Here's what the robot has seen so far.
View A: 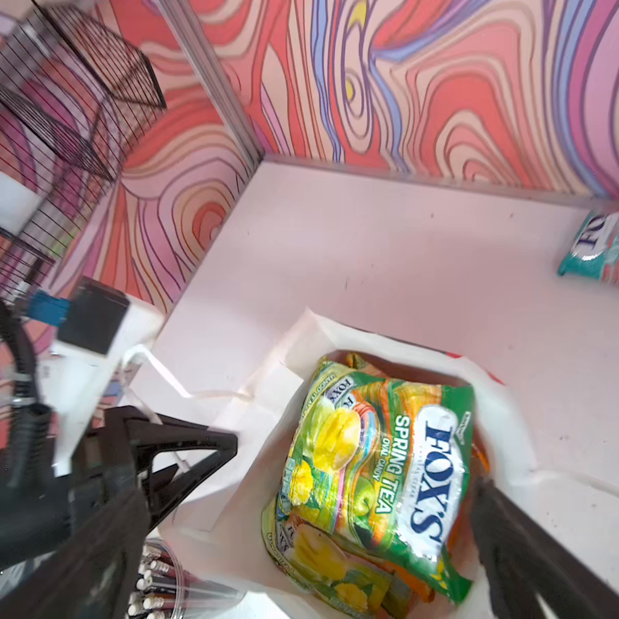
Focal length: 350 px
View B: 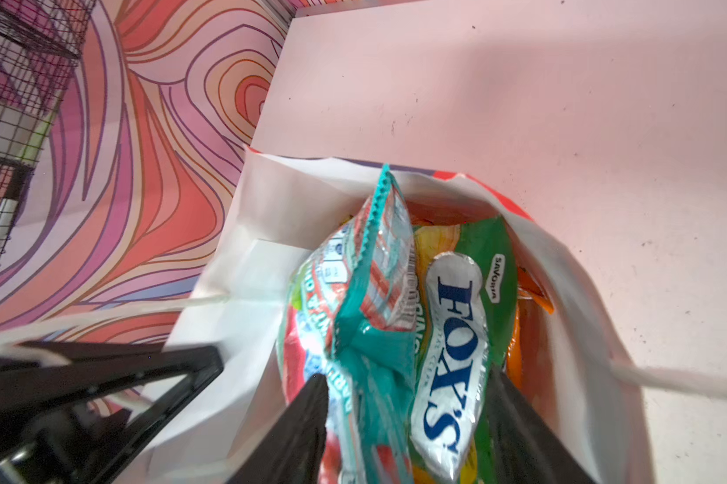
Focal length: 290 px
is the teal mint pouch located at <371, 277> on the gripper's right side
no
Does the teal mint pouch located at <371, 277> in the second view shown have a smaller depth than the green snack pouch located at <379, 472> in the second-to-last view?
yes
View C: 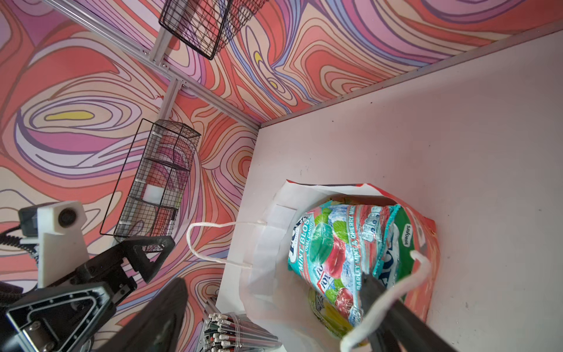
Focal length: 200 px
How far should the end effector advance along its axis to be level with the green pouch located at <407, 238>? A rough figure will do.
97 mm
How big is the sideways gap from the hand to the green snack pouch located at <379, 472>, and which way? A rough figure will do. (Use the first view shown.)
56 mm right
